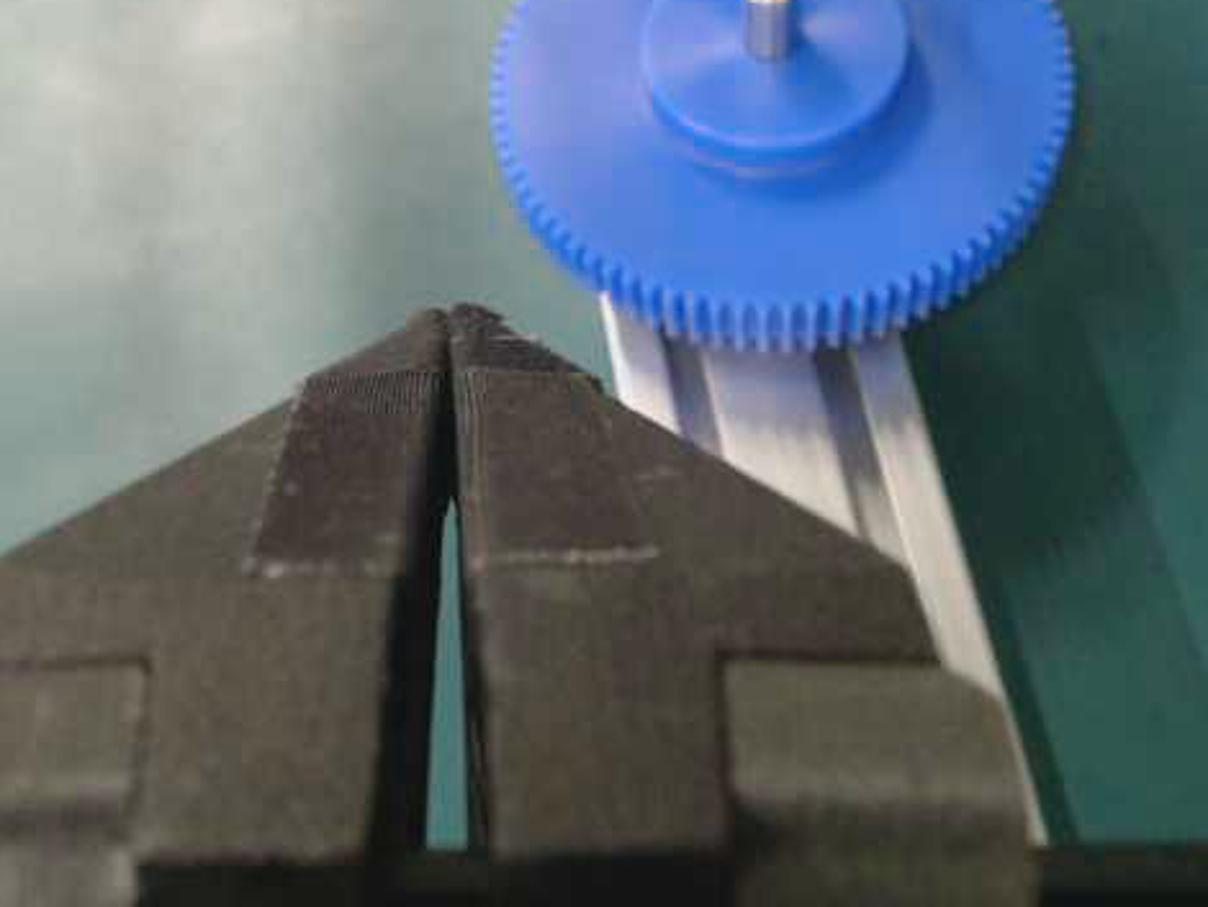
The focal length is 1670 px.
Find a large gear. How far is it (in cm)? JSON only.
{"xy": [810, 199], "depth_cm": 32.9}
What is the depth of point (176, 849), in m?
0.08
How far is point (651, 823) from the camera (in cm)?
7.7
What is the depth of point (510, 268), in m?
0.39
